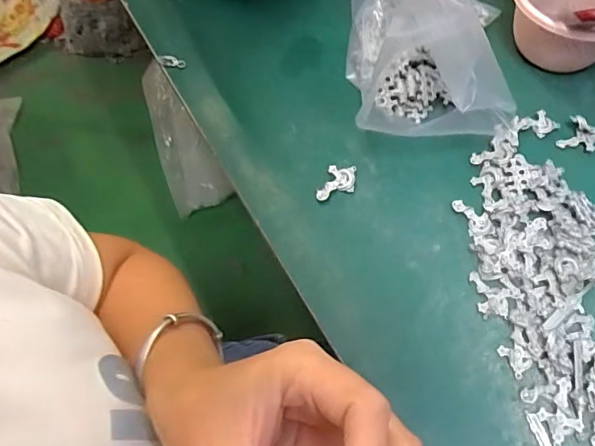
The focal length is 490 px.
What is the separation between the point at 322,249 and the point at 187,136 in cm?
98.7

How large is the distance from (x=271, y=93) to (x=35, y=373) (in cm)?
41.6

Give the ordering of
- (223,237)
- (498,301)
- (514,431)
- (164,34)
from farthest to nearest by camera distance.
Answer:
1. (223,237)
2. (164,34)
3. (498,301)
4. (514,431)

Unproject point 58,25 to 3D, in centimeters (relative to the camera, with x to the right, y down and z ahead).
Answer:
(-78.9, -66.5, 171.2)

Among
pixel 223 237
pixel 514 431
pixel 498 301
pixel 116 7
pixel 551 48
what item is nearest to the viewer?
pixel 514 431

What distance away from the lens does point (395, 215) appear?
49.0 centimetres

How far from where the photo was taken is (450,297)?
0.441 m

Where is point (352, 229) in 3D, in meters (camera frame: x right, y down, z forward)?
(0.057, 0.006, 0.485)

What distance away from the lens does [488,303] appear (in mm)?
430

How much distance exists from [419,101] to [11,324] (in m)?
0.434

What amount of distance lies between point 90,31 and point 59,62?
0.173 meters

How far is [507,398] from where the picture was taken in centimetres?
39.5

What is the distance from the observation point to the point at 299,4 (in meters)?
0.654

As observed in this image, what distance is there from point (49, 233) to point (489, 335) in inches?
13.81

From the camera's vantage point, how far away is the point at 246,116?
0.573 metres

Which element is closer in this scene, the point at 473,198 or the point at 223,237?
the point at 473,198

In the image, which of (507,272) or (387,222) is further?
(387,222)

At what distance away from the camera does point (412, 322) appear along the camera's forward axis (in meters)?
0.433

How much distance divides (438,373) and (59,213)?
0.317 m

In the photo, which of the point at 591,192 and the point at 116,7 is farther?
the point at 116,7

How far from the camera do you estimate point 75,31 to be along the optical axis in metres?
1.665

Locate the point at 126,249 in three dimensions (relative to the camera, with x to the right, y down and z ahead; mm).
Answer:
(-130, 19, 404)

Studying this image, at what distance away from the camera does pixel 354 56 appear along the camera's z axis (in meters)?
0.577
